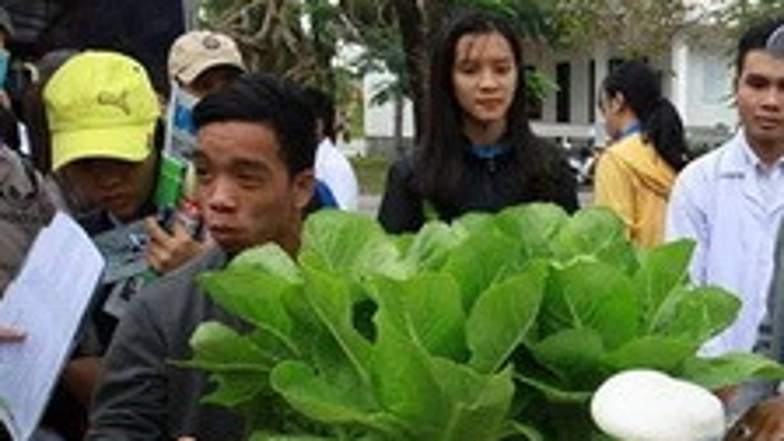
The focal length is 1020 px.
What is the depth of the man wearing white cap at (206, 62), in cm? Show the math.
Endpoints: (169, 83), (234, 39)
Actual size ≈ 28.0 cm
Size in the image = √((234 − 169)² + (83 − 39)²) = 78 px
Distance from the camera = focal length × actual size ÷ size in the image = 1020 × 28.0 ÷ 78 = 366.2 cm
